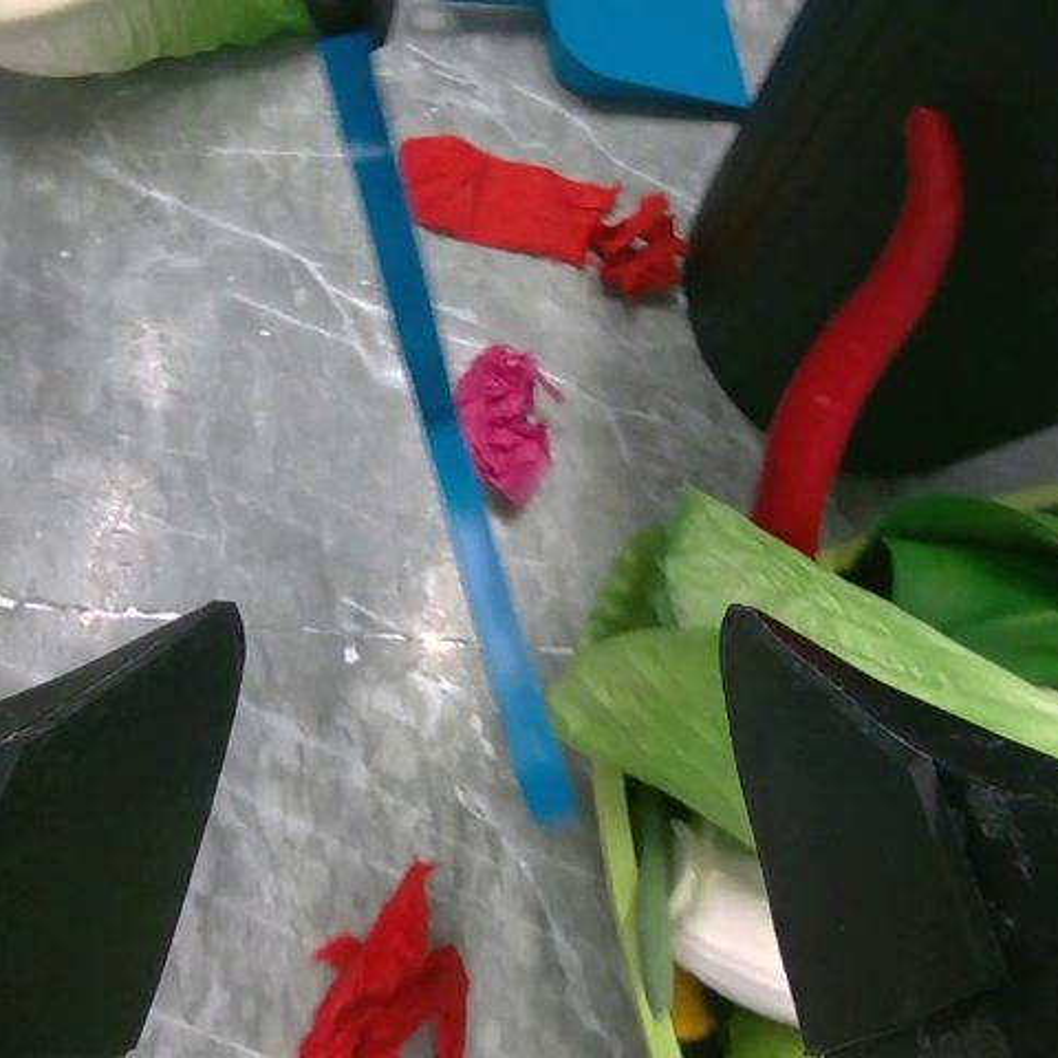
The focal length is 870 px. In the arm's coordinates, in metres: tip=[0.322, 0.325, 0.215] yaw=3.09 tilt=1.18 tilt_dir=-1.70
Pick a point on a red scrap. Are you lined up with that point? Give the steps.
Red scrap: pixel (400, 981)
Spot straight below the gripper: (396, 719)
Error right in the image ≈ 0.005 m
Error up in the image ≈ -0.090 m
Image right, in the arm's axes = (cos(yaw), sin(yaw)) = (cos(3.09), sin(3.09)) = (-0.999, 0.052)
Image up, in the arm's axes = (-sin(yaw), cos(yaw)) = (-0.052, -0.999)
Move = error right · image right + error up · image up = 0.005 · (-0.999, 0.052) + (-0.090) · (-0.052, -0.999) = (0.000, 0.090) m
Target = tip + move = (0.322, 0.325) + (0.000, 0.090) = (0.322, 0.415) m
Distance to move = √(0.000² + 0.090²) = 0.090 m
Lined up (within 0.02 m)? 0.090 ≥ 0.02, so no
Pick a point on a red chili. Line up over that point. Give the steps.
Red chili: pixel (860, 340)
Spot straight below the gripper: (396, 719)
Error right in the image ≈ 0.116 m
Error up in the image ≈ 0.096 m
Image right, in the arm's axes = (cos(yaw), sin(yaw)) = (cos(3.09), sin(3.09)) = (-0.999, 0.052)
Image up, in the arm's axes = (-sin(yaw), cos(yaw)) = (-0.052, -0.999)
Move = error right · image right + error up · image up = 0.116 · (-0.999, 0.052) + 0.096 · (-0.052, -0.999) = (-0.121, -0.090) m
Target = tip + move = (0.322, 0.325) + (-0.121, -0.090) = (0.201, 0.235) m
Distance to move = √((-0.121)² + (-0.090)²) = 0.151 m
Lined up before the move (within 0.02 m)? 0.151 ≥ 0.02, so no
